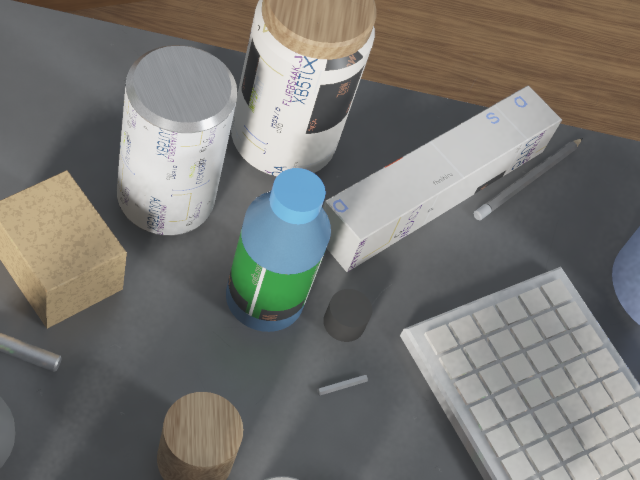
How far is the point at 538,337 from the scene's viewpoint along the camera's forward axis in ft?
2.487

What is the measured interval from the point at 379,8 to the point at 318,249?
1.577 meters

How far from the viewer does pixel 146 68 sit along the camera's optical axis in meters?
0.678

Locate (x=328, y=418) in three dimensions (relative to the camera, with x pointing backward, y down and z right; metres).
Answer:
(-0.716, 0.112, 0.005)

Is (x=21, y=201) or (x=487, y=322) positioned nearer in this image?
(x=21, y=201)

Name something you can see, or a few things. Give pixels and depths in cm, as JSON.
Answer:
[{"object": "cylinder", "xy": [199, 438], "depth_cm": 64.3}, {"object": "pencil", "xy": [526, 180], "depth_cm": 83.9}]

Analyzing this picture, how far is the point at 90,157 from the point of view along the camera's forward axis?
0.784 m

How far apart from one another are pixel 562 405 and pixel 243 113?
284mm

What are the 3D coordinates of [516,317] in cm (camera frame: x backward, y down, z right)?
(-76.3, 5.2, 13.1)

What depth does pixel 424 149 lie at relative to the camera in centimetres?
79.1

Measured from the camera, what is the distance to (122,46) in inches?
33.09

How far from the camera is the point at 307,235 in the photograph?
0.662 m

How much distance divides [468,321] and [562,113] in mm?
1450

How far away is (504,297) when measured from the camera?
773 millimetres

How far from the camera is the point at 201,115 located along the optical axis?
0.668m

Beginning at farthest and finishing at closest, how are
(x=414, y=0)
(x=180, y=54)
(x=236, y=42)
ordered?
(x=414, y=0) → (x=236, y=42) → (x=180, y=54)

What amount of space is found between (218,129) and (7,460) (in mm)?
228
